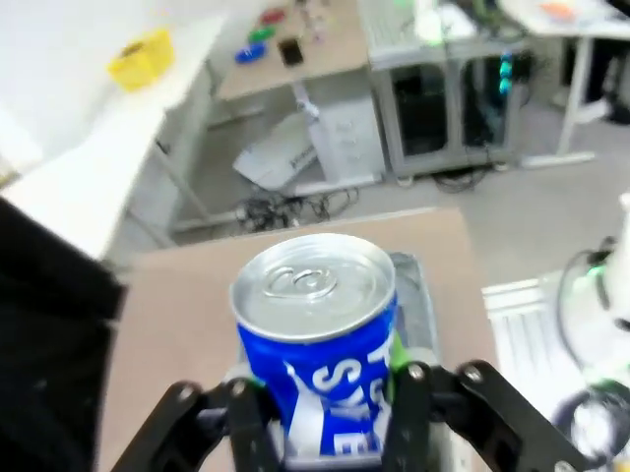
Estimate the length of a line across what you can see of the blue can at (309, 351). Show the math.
True span ≈ 4.6 cm
Edges: (248, 363), (394, 336)
Span in the image = √((394 - 248)² + (363 - 336)²) = 148 px
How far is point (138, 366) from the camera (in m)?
0.511
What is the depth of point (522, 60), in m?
1.082
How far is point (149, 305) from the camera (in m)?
0.579
